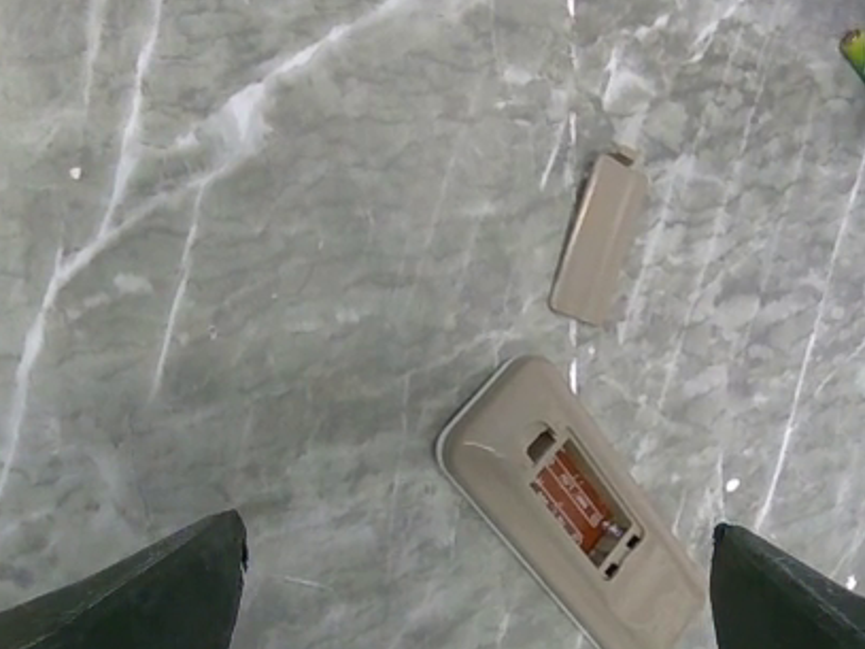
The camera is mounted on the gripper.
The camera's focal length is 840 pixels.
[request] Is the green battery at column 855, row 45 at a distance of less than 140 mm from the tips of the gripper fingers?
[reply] No
